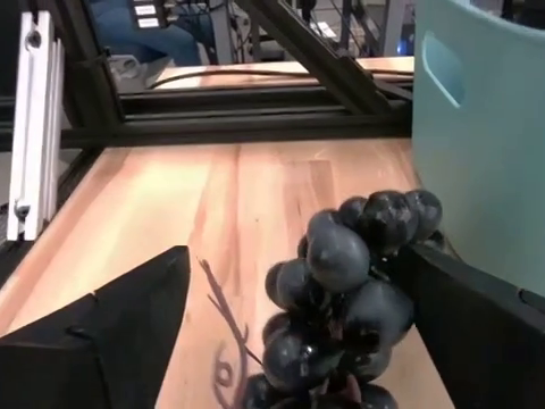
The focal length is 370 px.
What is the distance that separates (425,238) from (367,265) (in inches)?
0.91

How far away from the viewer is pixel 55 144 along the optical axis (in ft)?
0.82

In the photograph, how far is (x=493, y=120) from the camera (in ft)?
0.47

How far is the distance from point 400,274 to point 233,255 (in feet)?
0.38

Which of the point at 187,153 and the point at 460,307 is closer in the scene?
the point at 460,307

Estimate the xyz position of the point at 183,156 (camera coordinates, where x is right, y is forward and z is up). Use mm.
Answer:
(-71, 295, 39)

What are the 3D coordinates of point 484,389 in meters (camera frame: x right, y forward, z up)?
(0.042, 0.073, -0.037)

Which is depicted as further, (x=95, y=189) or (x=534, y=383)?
(x=95, y=189)

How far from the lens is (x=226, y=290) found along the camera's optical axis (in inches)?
7.48

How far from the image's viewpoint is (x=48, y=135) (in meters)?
0.24

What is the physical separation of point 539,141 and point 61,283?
0.23m

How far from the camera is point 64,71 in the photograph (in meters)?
0.26

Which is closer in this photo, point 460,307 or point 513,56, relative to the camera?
point 460,307

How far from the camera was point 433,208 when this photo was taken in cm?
11.1

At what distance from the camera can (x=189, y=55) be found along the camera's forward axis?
1403mm

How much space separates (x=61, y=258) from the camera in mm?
214

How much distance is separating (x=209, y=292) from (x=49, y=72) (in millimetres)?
187
